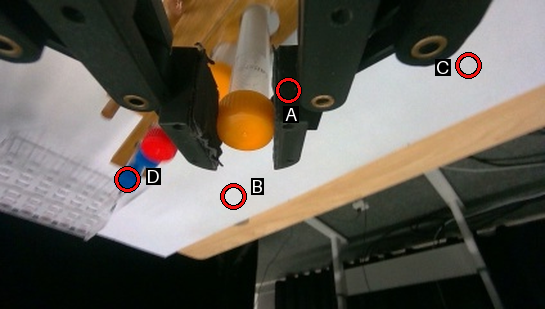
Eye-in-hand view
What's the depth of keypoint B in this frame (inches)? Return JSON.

{"result_in": 17.9}

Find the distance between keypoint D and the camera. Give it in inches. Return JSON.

{"result_in": 8.5}

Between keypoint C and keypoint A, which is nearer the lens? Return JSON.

{"result": "keypoint A"}

